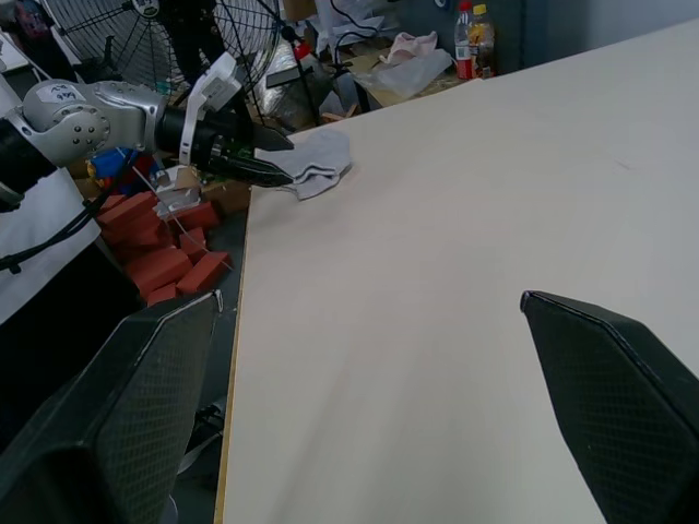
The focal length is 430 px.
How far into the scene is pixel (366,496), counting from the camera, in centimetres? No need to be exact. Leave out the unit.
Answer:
22
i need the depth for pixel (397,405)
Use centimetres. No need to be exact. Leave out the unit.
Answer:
26
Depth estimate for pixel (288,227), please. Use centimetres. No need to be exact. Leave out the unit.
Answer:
50
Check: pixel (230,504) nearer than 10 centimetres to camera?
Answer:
no
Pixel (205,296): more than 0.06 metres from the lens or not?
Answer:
yes
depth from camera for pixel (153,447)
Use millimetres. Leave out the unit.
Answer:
67
